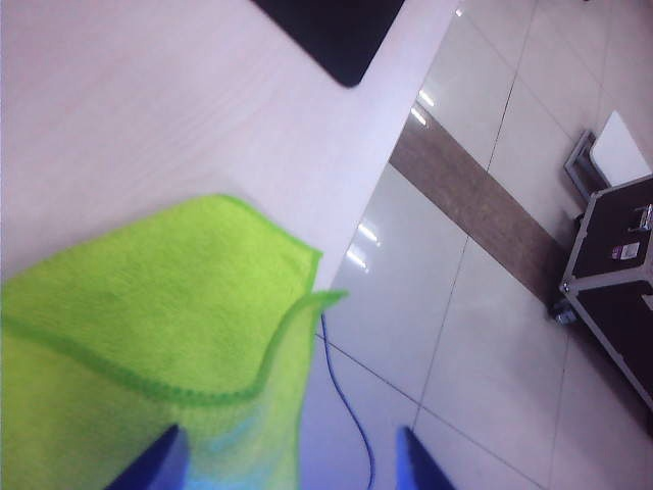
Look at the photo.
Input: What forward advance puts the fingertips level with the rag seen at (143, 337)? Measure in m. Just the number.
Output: 0.101
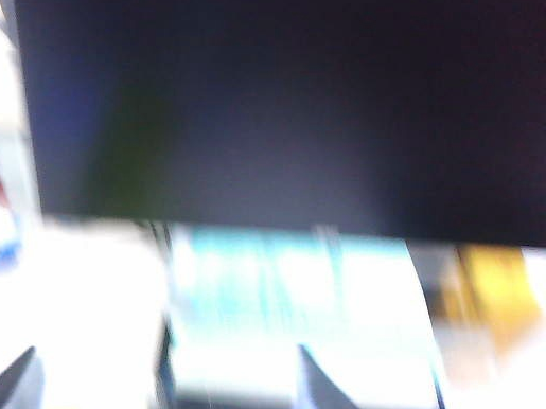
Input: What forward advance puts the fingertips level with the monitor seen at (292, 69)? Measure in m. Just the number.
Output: 0.253
